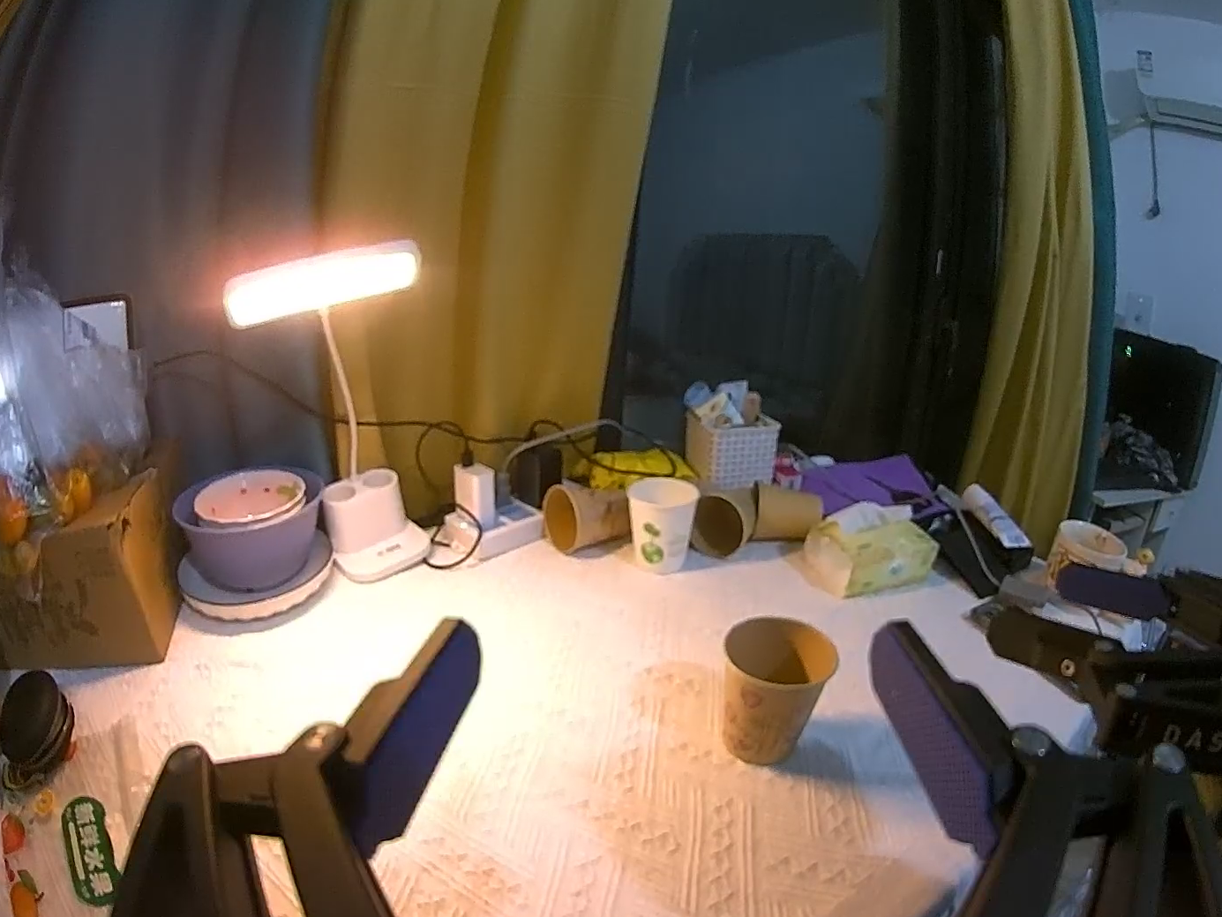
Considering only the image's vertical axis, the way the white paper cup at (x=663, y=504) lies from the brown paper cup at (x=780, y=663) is up.
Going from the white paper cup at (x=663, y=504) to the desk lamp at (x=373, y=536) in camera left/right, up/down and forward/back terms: 0.298 metres left, 0.033 metres down and 0.062 metres back.
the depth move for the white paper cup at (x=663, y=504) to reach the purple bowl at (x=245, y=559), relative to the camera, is closer
